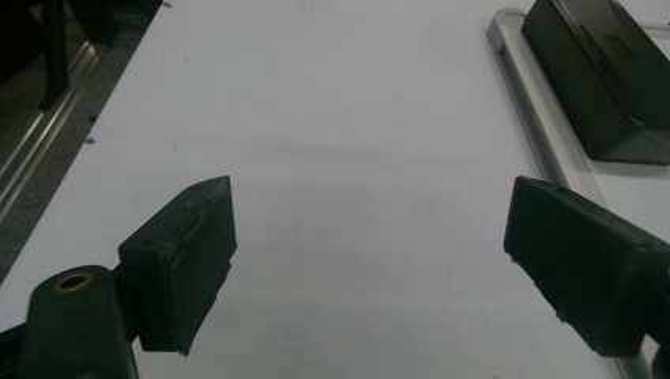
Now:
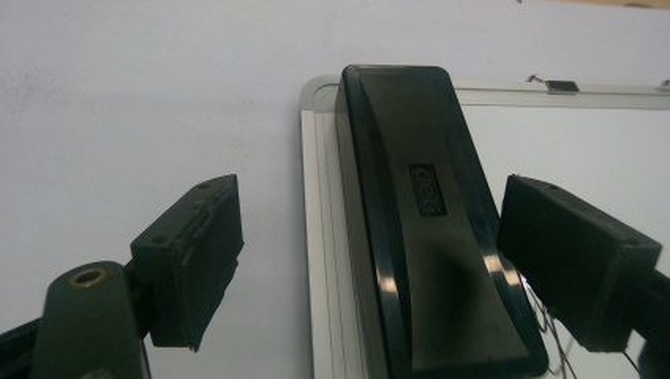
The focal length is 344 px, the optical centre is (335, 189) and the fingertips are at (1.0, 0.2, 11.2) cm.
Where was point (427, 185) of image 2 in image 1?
[618, 46]
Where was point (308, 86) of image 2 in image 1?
[499, 12]
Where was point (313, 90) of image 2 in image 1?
[503, 14]
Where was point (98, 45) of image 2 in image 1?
out of view
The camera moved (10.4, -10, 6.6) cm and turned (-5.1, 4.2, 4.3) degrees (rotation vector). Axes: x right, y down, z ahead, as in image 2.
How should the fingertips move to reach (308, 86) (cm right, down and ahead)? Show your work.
Match in image 1: (499, 12)
Lens distortion: small
Without the rotation = (499, 12) rotated by (5.1, -4.2, -4.3) degrees = (462, -34)
Disparity in x = 462 - 308 = 154 px
Pixels from centre = 462 - 335 = 127 px
Depth = (focal length × move right - pixels from centre × move ahead) / disparity = (344 × 10.4 - 127 × 6.6) / 154 = (3577.6 - 838.2) / 154 = 2739.4 / 154 = 17.8 cm
Right of the camera = (x - centre x) × depth / focal length = (308 - 335) × 17.8 / 344 = -1.4 cm
Down from the camera = (y - centre y) × depth / focal length = (86 - 189) × 17.8 / 344 = -5.3 cm
From the fingertips = (right, down, depth) - fingertips = (-1.4, -5.3, 17.8) - (1.0, 0.2, 11.2) = (-2.4, -5.5, 6.6) cm
Between the fingers? no
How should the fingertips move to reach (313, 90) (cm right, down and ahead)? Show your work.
Match in image 1: (503, 14)
Lens distortion: small
Without the rotation = (503, 14) rotated by (5.1, -4.2, -4.3) degrees = (466, -32)
Disparity in x = 466 - 313 = 153 px
Pixels from centre = 466 - 335 = 131 px
Depth = (focal length × move right - pixels from centre × move ahead) / disparity = (344 × 10.4 - 131 × 6.6) / 153 = (3577.6 - 864.6) / 153 = 2713 / 153 = 17.7 cm
Right of the camera = (x - centre x) × depth / focal length = (313 - 335) × 17.7 / 344 = -1.1 cm
Down from the camera = (y - centre y) × depth / focal length = (90 - 189) × 17.7 / 344 = -5.1 cm
From the fingertips = (right, down, depth) - fingertips = (-1.1, -5.1, 17.7) - (1.0, 0.2, 11.2) = (-2.1, -5.3, 6.5) cm
Between the fingers? no
